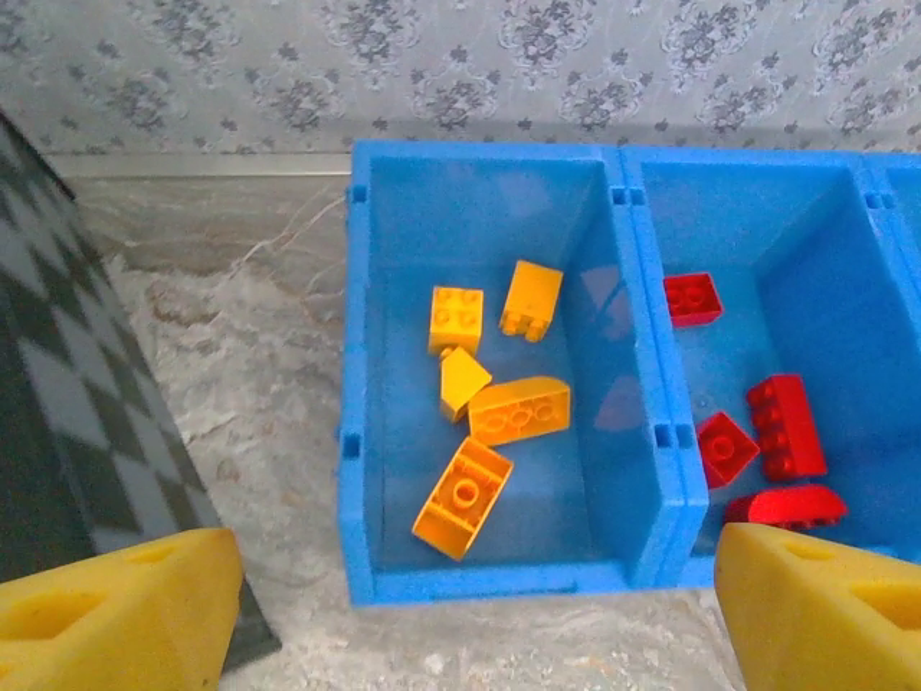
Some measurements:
The side of the image the red lego at (782,416) must move toward to reach the orange-yellow lego at (520,409) is the left.
Moving the red lego at (782,416) over to the yellow lego at (452,517) requires a horizontal shift in the frame to the left.
Looking at the image, the yellow lego at (452,517) is positioned relative to the orange-yellow lego at (520,409) in this vertical direction: down.
